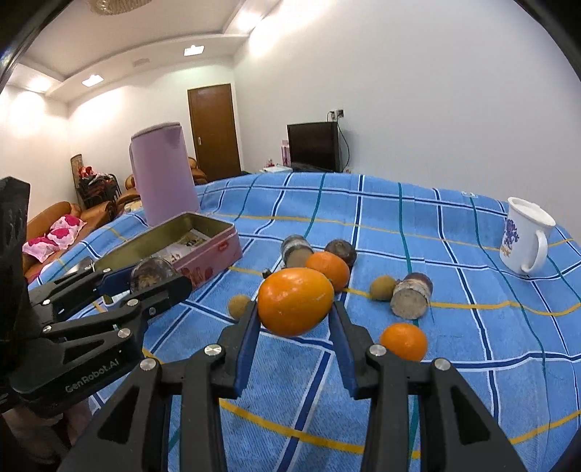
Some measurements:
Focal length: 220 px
the orange at 295,298 grip opening:
0.04 meters.
the cloth at 295,418 distance from the orange at 295,298:
0.09 meters.
